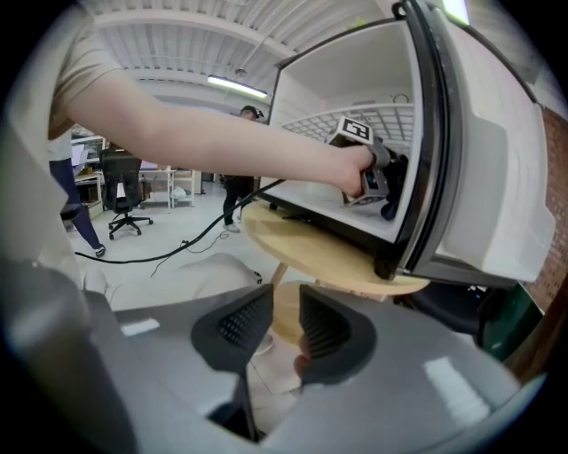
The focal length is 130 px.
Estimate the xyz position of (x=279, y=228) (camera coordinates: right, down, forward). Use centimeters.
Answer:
(-1.2, 1.4, 26.8)

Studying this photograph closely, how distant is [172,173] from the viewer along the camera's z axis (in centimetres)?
204.8

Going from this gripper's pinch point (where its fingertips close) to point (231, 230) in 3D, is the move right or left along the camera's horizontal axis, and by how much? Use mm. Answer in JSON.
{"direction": "left", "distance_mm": 734}

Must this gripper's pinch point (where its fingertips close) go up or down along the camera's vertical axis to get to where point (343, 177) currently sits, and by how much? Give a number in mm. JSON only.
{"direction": "up", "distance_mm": 119}

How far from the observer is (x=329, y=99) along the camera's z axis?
38.3 cm

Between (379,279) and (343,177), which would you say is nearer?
(379,279)

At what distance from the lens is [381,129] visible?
234mm

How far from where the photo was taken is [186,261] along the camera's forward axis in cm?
108.3

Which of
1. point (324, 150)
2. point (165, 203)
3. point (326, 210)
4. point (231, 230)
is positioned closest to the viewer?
point (324, 150)

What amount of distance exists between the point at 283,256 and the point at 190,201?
131.48 inches

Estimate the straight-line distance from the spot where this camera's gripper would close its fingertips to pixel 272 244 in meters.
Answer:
0.102

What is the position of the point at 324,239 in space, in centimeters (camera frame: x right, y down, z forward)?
(7.2, 3.4, 23.9)

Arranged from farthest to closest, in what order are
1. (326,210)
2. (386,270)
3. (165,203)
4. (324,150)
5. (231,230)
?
1. (165,203)
2. (231,230)
3. (326,210)
4. (324,150)
5. (386,270)

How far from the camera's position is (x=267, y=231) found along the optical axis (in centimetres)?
24.8

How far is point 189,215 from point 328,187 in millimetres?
2521

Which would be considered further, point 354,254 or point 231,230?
point 231,230

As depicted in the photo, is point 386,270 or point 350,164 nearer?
point 386,270

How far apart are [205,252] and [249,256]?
1.571 feet

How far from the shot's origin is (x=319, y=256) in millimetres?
186

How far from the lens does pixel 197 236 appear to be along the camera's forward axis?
60.36 inches

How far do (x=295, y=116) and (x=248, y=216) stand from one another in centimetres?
36.4

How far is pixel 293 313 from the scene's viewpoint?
51.4 cm

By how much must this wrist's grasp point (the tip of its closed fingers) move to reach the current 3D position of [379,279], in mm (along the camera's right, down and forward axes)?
(128, 22, 37)

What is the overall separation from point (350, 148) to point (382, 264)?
183 mm

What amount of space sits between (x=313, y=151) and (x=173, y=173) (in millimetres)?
3038

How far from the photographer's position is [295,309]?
531 mm

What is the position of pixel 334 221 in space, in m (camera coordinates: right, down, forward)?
(0.084, 0.000, 0.222)
